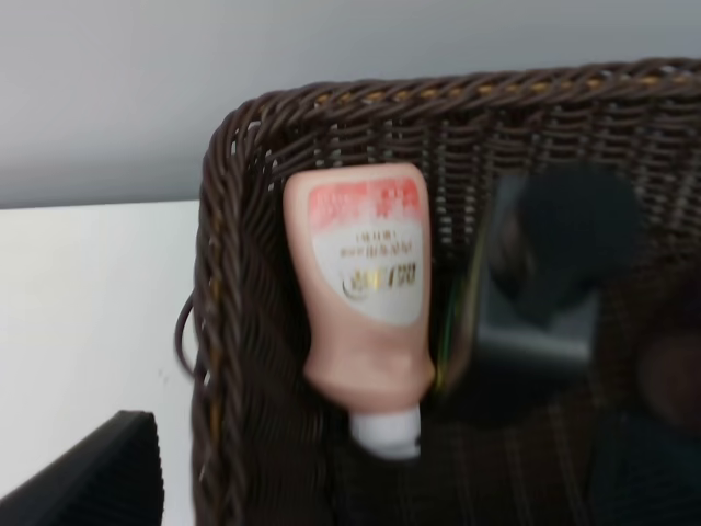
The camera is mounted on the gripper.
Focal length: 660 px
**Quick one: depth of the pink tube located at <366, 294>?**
About 241 mm.

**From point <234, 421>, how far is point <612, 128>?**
Somewhere around 182 mm.

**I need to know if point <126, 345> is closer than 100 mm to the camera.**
nope

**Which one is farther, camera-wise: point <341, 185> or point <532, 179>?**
Point <341, 185>, by depth.

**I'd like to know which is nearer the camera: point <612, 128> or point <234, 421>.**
The closer one is point <234, 421>.

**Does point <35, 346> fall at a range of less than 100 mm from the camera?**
nope

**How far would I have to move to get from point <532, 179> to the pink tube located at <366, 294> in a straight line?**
It comes to 86 mm.

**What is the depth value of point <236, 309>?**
212 mm from the camera.

